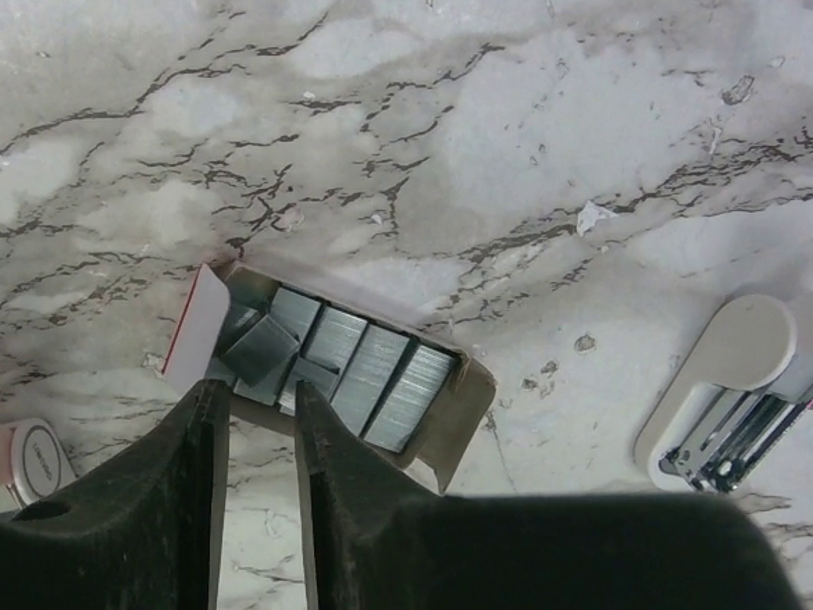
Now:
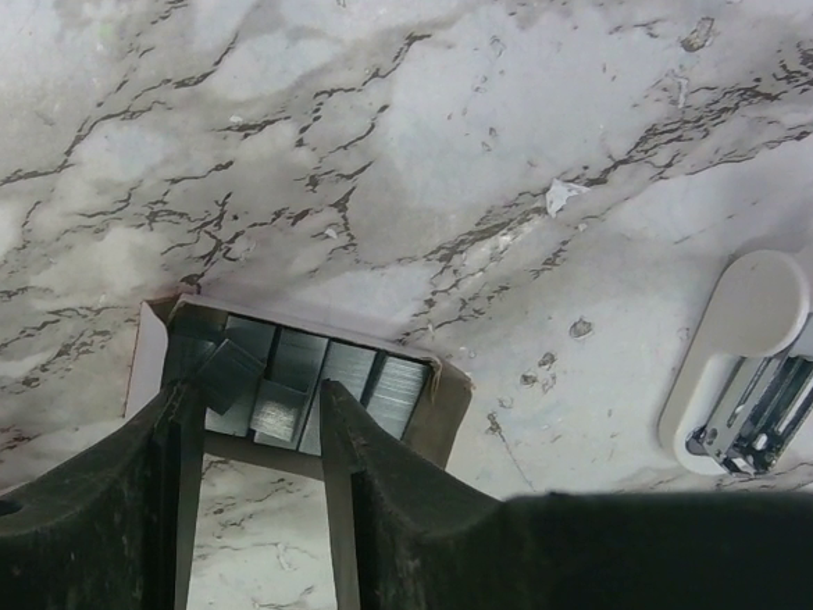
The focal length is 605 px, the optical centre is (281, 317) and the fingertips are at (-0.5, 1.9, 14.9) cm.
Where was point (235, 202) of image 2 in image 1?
[293, 174]
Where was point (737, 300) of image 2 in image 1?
[728, 336]
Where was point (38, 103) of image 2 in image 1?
[120, 46]
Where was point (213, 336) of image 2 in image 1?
[256, 304]
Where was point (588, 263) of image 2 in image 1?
[603, 283]
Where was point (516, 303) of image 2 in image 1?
[532, 311]
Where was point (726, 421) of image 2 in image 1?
[699, 445]
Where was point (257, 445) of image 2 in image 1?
[281, 414]
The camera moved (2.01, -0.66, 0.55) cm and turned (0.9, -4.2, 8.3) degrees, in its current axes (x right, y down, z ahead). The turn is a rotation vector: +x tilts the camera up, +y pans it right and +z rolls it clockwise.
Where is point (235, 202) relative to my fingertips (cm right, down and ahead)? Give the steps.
Same point in image 1: (293, 174)
Lens distortion: small
With the camera's turn undone = (293, 174) rotated by (-0.9, 4.2, -8.3) degrees = (317, 180)
Shift in x = 317 - 235 = 82 px
Pixels from centre = 317 - 281 = 36 px
Depth = (focal length × move right - pixels from centre × move ahead) / shift = (605 × 2.01 - 36 × 0.55) / 82 = (1216.05 - 19.8) / 82 = 1196.25 / 82 = 14.6 cm
Right of the camera = (x - centre x) × depth / focal length = (235 - 281) × 14.6 / 605 = -1.1 cm
Down from the camera = (y - centre y) × depth / focal length = (202 - 317) × 14.6 / 605 = -2.8 cm
Offset = (right, down, depth) - fingertips = (-1.1, -2.8, 14.6) - (-0.5, 1.9, 14.9) = (-0.6, -4.7, -0.3) cm
Would the fingertips close on that exact spot? no
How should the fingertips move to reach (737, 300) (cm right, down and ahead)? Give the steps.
Same point in image 1: (728, 336)
Lens distortion: small
With the camera's turn undone = (728, 336) rotated by (-0.9, 4.2, -8.3) degrees = (799, 275)
Shift in x = 799 - 737 = 62 px
Pixels from centre = 799 - 281 = 518 px
Depth = (focal length × move right - pixels from centre × move ahead) / shift = (605 × 2.01 - 518 × 0.55) / 62 = (1216.05 - 284.9) / 62 = 931.15 / 62 = 15.0 cm
Right of the camera = (x - centre x) × depth / focal length = (737 - 281) × 15.0 / 605 = 11.3 cm
Down from the camera = (y - centre y) × depth / focal length = (300 - 317) × 15.0 / 605 = -0.4 cm
Offset = (right, down, depth) - fingertips = (11.3, -0.4, 15.0) - (-0.5, 1.9, 14.9) = (11.8, -2.3, 0.1) cm
Would the fingertips close on that exact spot? no
